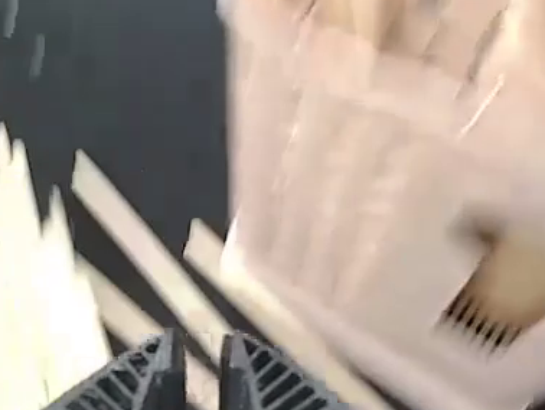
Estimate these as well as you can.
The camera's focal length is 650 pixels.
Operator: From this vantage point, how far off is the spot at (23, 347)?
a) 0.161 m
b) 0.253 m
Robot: b) 0.253 m
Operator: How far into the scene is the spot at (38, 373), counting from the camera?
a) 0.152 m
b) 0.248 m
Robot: b) 0.248 m
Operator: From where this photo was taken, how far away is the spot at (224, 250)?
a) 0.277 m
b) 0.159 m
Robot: a) 0.277 m
